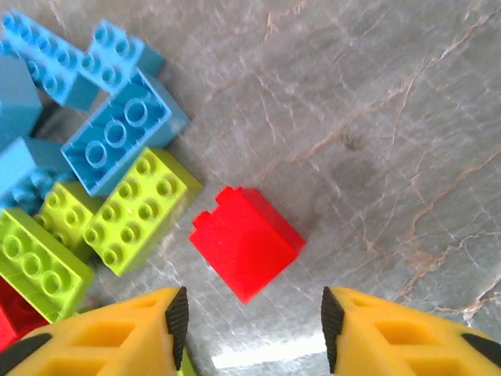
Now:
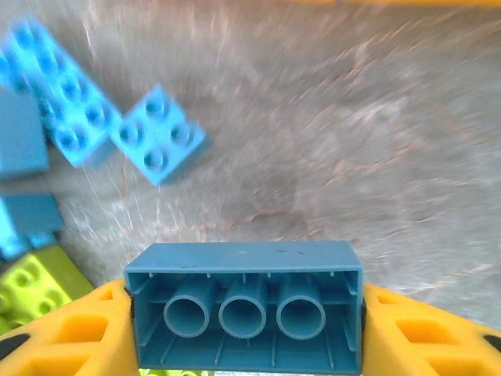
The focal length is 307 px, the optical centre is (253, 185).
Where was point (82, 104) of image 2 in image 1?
[55, 55]
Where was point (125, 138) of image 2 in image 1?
[86, 66]
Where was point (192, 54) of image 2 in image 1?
out of view
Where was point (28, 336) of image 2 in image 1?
on the gripper
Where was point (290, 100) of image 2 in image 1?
out of view
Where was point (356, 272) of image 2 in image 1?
moved
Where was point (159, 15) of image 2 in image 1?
out of view
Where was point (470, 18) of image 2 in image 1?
out of view
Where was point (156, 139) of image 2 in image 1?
[108, 59]
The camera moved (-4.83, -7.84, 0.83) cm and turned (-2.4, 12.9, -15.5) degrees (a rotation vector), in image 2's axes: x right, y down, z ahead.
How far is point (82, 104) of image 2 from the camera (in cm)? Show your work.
Same point in image 1: (55, 55)
Lens distortion: small
Corrected for the turn = (55, 55) rotated by (2.4, -12.9, 15.5) degrees = (-10, -56)
Disparity in y = -56 - 104 = -160 px
Pixels from centre = -56 - 185 = -241 px
Depth = (focal length * move down - pixels from centre * move ahead) / disparity = (307 * (-7.84) - (-241) * 0.83) / (-160) = (-2406.88 - (-200.03)) / (-160) = -2206.85 / (-160) = 13.8 cm
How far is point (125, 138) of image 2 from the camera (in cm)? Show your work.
Same point in image 1: (86, 66)
Lens distortion: small
Corrected for the turn = (86, 66) rotated by (2.4, -12.9, 15.5) degrees = (28, -27)
Disparity in y = -27 - 138 = -165 px
Pixels from centre = -27 - 185 = -212 px
Depth = (focal length * move down - pixels from centre * move ahead) / disparity = (307 * (-7.84) - (-212) * 0.83) / (-165) = (-2406.88 - (-175.96)) / (-165) = -2230.92 / (-165) = 13.5 cm
